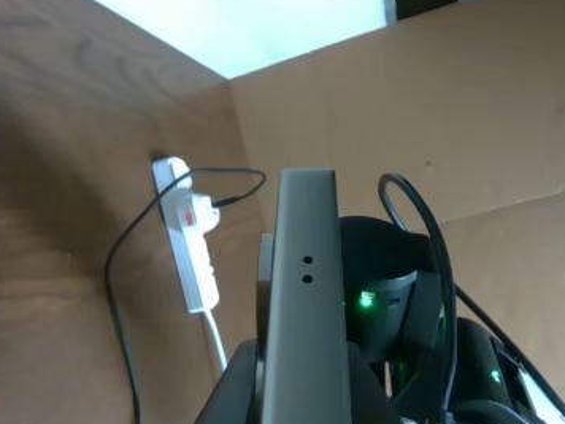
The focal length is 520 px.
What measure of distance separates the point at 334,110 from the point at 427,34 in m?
0.238

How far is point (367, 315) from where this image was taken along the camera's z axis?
26.1cm

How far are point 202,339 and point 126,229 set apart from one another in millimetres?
200

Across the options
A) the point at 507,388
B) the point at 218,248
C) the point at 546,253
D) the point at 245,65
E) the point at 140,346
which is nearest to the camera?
the point at 507,388

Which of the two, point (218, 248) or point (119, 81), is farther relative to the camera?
point (218, 248)

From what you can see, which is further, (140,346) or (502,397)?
(140,346)

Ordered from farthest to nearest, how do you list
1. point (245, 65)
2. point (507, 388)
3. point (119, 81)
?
point (245, 65)
point (119, 81)
point (507, 388)

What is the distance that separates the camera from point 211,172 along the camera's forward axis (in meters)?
0.902

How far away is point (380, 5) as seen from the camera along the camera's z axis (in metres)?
0.897

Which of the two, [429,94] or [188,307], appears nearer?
[188,307]

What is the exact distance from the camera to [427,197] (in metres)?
0.973

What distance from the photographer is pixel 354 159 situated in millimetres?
1014

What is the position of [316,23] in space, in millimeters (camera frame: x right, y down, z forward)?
(62, -343, 916)

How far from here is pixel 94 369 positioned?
0.491 m

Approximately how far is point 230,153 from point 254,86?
173 millimetres

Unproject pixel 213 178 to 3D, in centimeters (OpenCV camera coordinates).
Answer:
(-11.8, -5.8, 89.6)

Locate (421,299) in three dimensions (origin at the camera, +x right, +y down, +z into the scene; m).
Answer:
(0.074, 0.046, 0.271)

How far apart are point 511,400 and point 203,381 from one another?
0.466 meters

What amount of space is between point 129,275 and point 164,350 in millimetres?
100

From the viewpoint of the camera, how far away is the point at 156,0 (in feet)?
2.288

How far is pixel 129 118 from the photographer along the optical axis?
2.190ft

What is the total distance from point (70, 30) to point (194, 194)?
0.239 metres

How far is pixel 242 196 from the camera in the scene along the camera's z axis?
1021mm
